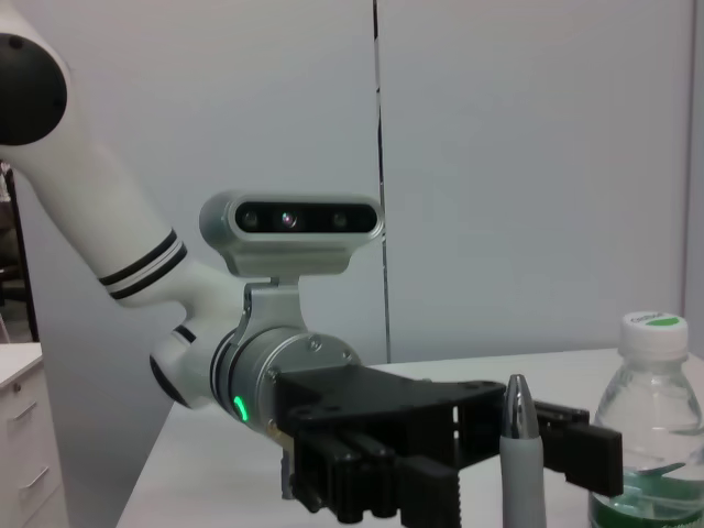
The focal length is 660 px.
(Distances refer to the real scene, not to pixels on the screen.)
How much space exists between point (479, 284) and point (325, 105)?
0.280 metres

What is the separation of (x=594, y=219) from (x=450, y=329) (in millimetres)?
214

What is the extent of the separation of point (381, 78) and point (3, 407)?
3.572ft

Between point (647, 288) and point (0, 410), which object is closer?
point (647, 288)

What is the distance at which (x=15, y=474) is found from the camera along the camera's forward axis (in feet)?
4.660

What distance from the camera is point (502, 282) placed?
80.6 cm

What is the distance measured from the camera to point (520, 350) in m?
0.829

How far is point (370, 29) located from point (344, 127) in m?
0.110

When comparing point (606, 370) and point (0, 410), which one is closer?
point (606, 370)

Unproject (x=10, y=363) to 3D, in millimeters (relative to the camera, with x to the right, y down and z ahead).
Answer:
(-756, 212, 1458)

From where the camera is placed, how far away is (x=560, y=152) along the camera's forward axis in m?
0.772

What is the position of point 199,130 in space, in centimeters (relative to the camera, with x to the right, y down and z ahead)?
(-18.1, -15.4, 75.9)

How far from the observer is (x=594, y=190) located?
0.781 metres

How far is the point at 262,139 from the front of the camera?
763mm

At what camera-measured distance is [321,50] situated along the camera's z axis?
29.46 inches

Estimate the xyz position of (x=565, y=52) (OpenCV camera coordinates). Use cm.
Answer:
(23.1, -23.9, 75.0)

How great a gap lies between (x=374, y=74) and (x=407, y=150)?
93 mm

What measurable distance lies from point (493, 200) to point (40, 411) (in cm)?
122.7

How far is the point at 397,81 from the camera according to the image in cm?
75.9

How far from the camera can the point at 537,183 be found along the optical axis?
2.557 feet

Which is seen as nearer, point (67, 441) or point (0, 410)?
point (67, 441)
